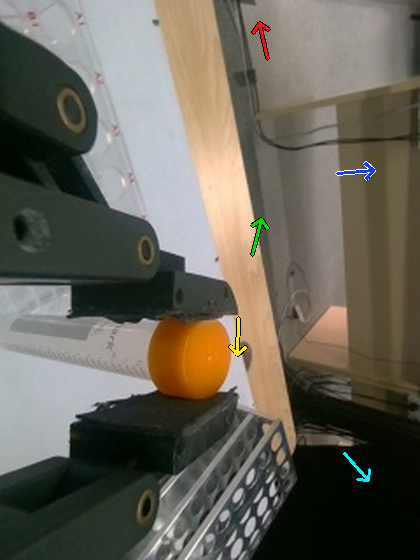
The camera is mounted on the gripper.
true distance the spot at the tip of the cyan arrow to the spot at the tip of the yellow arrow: 1.08 metres
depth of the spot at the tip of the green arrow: 1.67 metres
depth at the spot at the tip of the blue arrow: 1.34 metres
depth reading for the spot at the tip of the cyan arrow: 1.19 metres
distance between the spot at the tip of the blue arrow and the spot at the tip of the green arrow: 0.49 metres
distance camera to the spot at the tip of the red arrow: 1.54 metres
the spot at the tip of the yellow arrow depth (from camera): 0.43 metres
